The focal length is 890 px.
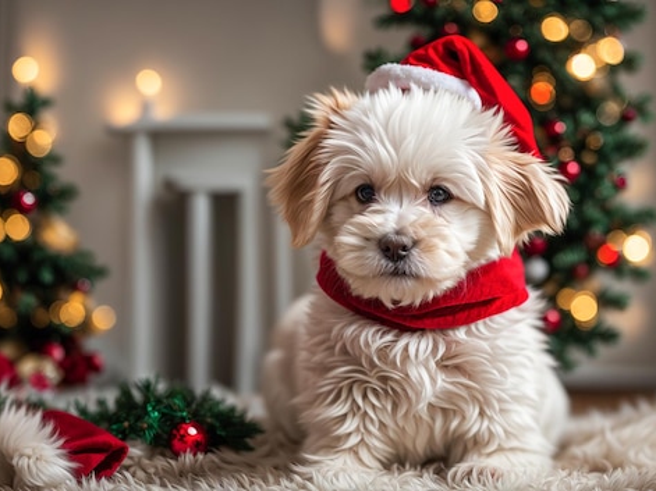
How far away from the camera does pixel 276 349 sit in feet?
6.15

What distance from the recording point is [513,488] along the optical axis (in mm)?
1274

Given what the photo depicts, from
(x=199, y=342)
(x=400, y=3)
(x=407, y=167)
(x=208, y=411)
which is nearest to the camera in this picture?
(x=407, y=167)

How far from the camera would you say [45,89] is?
9.33 feet

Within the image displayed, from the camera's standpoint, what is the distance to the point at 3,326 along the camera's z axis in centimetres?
246

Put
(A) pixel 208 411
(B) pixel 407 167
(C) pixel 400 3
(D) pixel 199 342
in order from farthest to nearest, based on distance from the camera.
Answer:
(D) pixel 199 342 > (C) pixel 400 3 > (A) pixel 208 411 > (B) pixel 407 167

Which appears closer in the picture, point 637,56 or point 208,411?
point 208,411

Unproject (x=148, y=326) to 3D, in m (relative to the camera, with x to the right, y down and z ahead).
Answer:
(-0.55, 0.25, 2.71)

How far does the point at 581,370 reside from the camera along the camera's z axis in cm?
291

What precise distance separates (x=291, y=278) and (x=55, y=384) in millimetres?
809

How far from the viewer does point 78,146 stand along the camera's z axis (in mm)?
2852

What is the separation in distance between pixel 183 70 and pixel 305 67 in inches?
15.7

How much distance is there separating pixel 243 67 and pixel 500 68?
0.97 metres

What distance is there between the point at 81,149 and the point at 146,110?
0.31 m

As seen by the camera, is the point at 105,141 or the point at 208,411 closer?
the point at 208,411

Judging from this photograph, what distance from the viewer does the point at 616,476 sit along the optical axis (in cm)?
137

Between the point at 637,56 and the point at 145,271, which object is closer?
the point at 637,56

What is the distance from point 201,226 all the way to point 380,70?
132cm

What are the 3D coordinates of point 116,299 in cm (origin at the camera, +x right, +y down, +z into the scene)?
(-70, 18, 290)

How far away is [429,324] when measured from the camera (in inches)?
53.3

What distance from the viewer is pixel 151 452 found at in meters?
1.50

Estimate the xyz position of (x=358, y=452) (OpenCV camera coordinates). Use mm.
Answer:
(47, 320, 1370)

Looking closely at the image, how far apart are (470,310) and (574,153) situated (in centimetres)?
101
